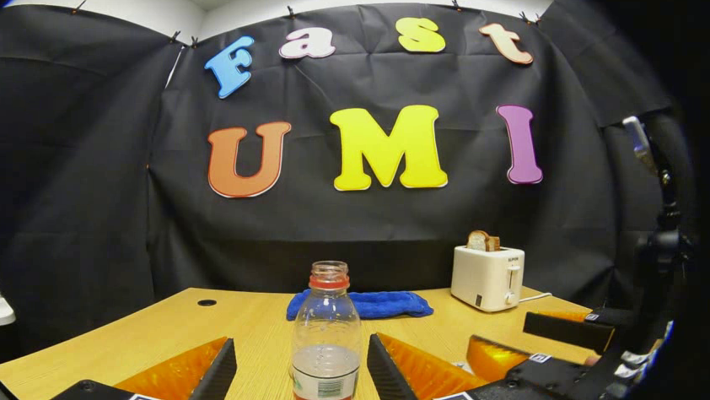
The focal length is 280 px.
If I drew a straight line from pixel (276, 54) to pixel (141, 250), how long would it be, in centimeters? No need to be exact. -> That's roughly 96 centimeters.
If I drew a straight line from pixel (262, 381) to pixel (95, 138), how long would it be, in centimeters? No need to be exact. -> That's roughly 92 centimeters.
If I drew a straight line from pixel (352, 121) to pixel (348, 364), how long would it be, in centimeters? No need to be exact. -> That's roughly 76 centimeters.
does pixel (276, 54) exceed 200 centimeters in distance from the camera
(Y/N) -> N
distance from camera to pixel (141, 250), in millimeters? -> Depth: 683 millimeters.
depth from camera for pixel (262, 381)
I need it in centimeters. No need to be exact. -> Somewhere near 26 centimeters.
